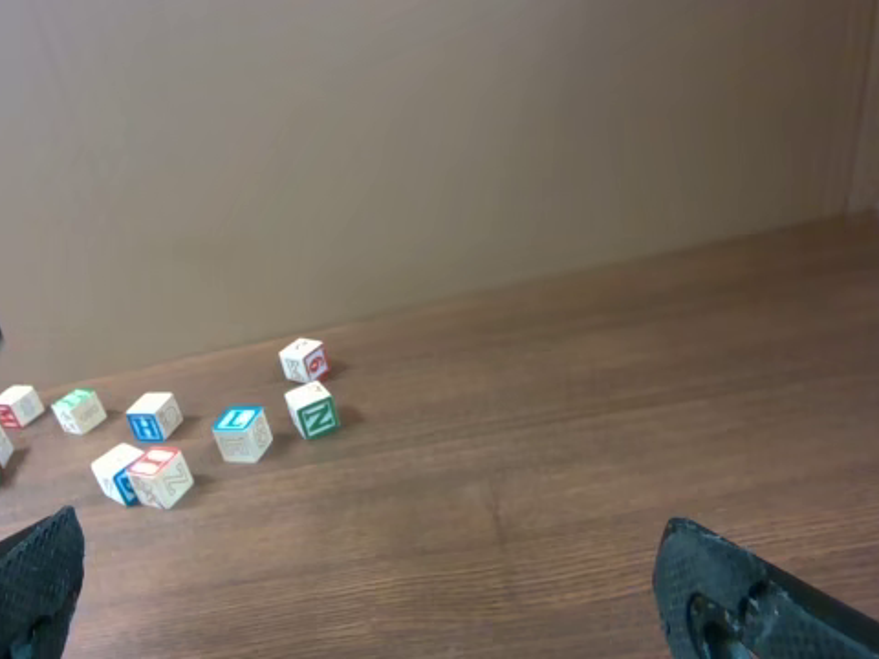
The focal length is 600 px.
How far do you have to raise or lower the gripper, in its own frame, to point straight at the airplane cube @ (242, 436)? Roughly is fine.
Down 0.18 meters.
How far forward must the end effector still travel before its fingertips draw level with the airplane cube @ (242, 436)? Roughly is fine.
0.29 meters.
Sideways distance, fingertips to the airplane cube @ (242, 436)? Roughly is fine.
Left 0.10 meters.
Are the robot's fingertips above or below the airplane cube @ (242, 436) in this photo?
Below.
